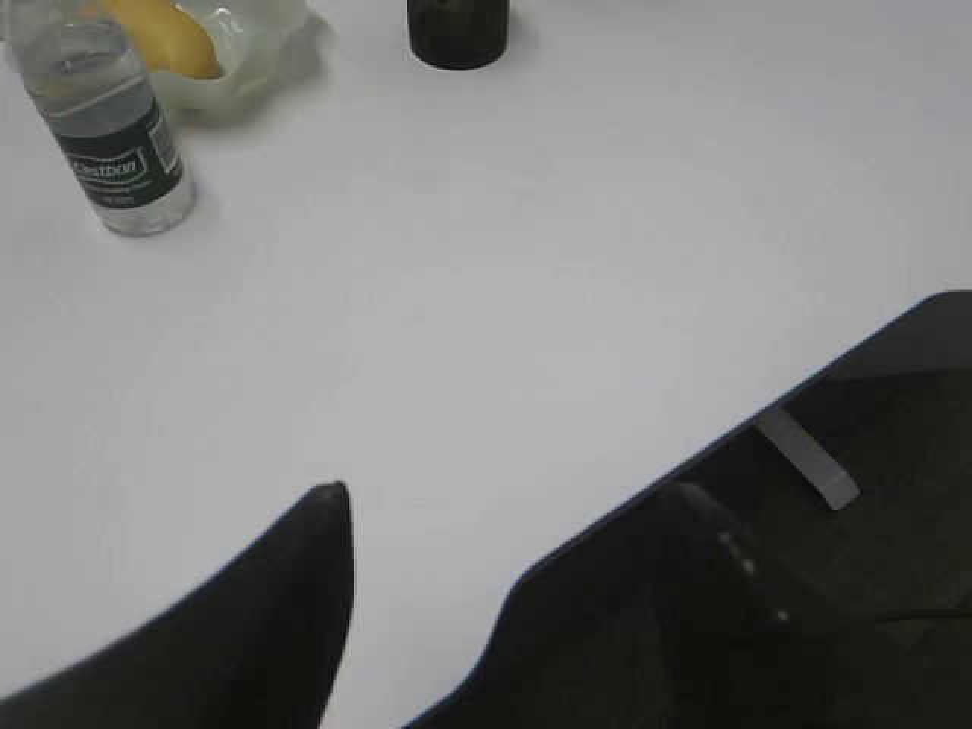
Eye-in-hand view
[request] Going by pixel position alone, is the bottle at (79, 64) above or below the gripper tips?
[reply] above
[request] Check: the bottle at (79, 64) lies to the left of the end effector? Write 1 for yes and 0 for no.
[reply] 1
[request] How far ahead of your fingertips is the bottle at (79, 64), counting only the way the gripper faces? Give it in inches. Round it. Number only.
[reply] 12
